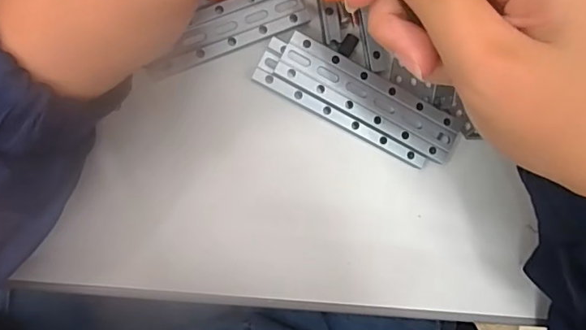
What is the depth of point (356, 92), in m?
0.234
